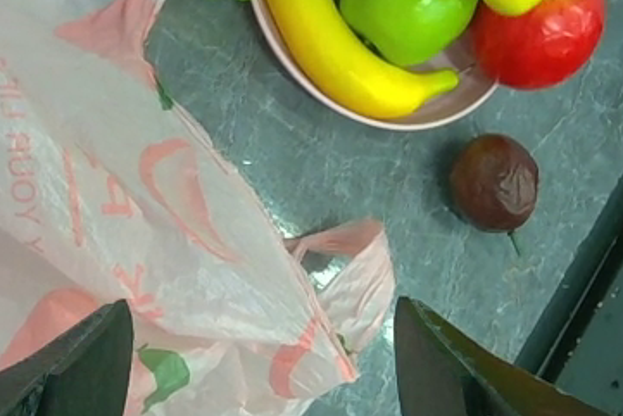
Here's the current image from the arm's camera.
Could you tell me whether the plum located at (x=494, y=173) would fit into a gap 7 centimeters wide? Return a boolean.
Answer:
True
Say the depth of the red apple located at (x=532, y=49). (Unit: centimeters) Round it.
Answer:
Approx. 39 centimeters
